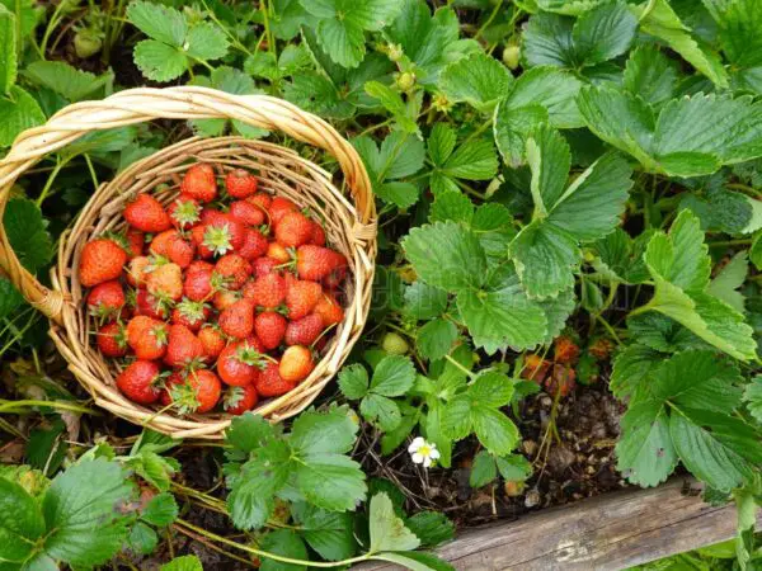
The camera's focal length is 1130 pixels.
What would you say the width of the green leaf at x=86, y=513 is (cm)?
6.0 cm
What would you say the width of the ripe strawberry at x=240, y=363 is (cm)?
2.9 cm
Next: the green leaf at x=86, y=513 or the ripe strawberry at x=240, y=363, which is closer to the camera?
the green leaf
